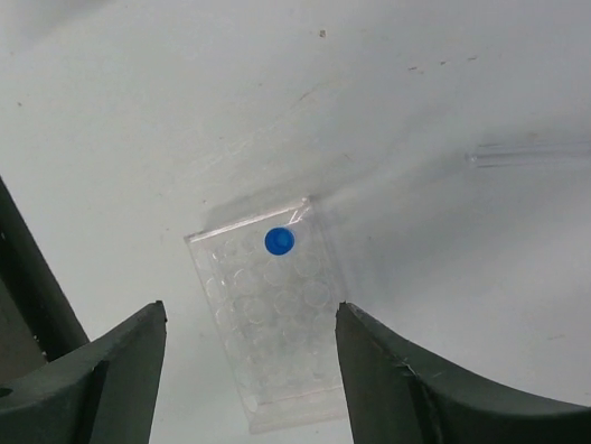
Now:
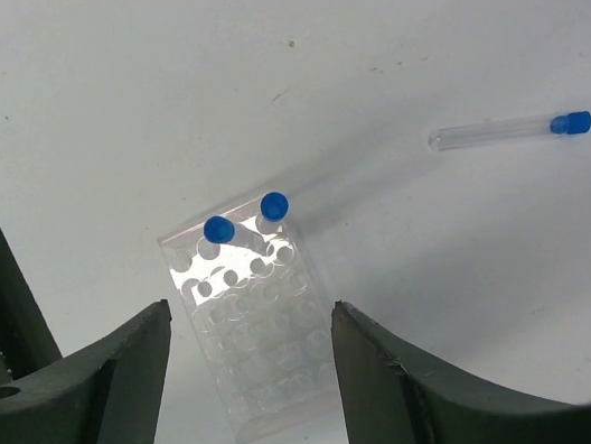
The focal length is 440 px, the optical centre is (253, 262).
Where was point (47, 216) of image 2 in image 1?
[69, 209]
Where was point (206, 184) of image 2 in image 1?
[229, 186]
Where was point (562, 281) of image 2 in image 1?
[582, 306]
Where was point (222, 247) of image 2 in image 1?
[247, 250]
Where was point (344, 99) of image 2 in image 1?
[377, 101]
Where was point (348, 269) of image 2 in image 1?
[369, 280]
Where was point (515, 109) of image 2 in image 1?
[563, 122]
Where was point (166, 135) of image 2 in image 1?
[187, 130]
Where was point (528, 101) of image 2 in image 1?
[580, 114]
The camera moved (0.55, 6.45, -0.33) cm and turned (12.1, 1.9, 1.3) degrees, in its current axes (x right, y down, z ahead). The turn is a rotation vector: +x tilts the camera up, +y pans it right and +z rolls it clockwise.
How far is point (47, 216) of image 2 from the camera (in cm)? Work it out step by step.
In image 1: (69, 209)
Lens distortion: small
Without the rotation = (69, 209) rotated by (-12.1, -1.9, -1.3) degrees = (52, 307)
Shift in y = 307 - 216 = 91 px
Pixels from centre = 307 - 262 = 45 px
Depth = (focal length * move down - pixels from centre * move ahead) / shift = (440 * 6.45 - 45 * (-0.33)) / 91 = (2838 - (-14.85)) / 91 = 2852.85 / 91 = 31.3 cm
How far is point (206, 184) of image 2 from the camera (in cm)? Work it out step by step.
In image 1: (229, 186)
Lens distortion: small
Without the rotation = (229, 186) rotated by (-12.1, -1.9, -1.3) degrees = (214, 280)
Shift in y = 280 - 184 = 96 px
Pixels from centre = 280 - 262 = 18 px
Depth = (focal length * move down - pixels from centre * move ahead) / shift = (440 * 6.45 - 18 * (-0.33)) / 96 = (2838 - (-5.94)) / 96 = 2843.94 / 96 = 29.6 cm
